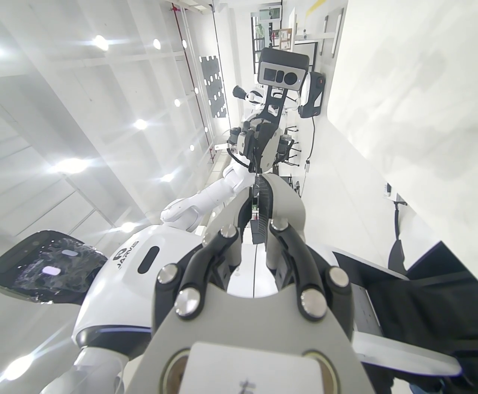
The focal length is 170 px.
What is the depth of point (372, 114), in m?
0.365
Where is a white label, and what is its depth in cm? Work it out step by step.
Location: (214, 368)
Edge pixels: (186, 368), (319, 368)
Apparent size = 319 - 186 = 133 px
Actual size ~ 3.7 cm
Distance = focal length * actual size / apparent size = 170 * 3.7 / 133 = 4.7 cm
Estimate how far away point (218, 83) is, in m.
6.553
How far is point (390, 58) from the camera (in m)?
0.311
